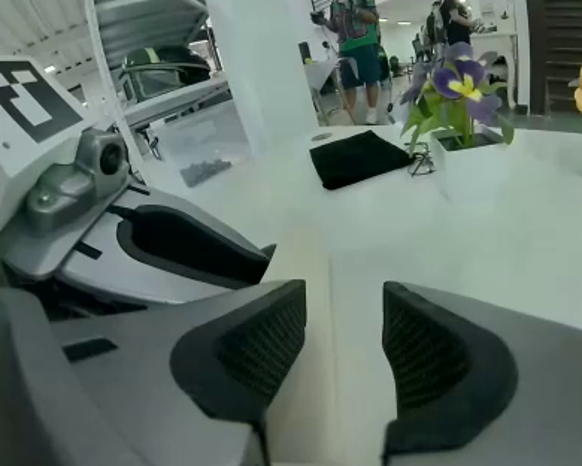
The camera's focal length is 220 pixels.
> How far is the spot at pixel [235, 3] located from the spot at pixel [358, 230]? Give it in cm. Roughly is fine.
89 cm
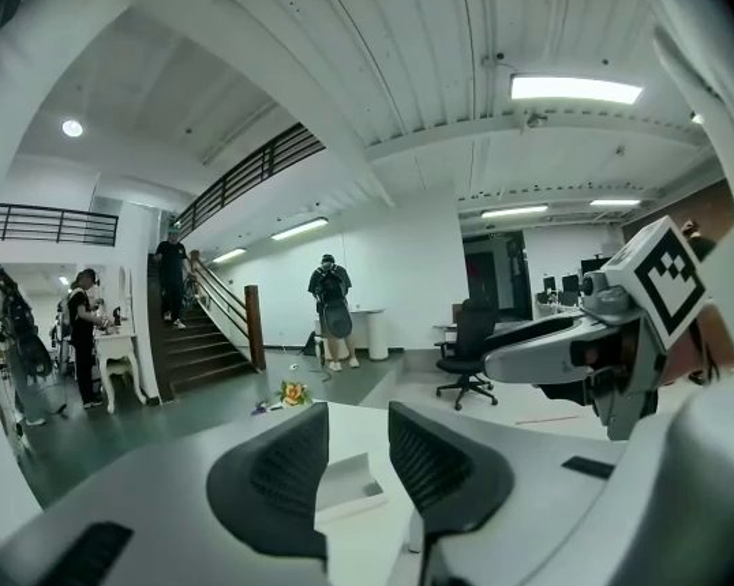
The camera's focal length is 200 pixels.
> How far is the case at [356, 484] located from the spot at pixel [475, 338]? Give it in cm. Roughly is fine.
229 cm
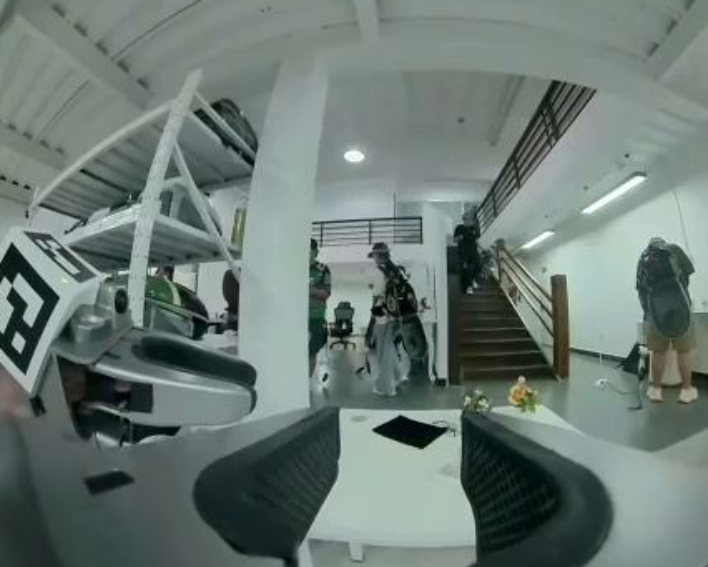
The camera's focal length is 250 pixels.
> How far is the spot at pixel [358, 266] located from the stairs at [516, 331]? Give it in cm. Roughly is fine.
423 cm
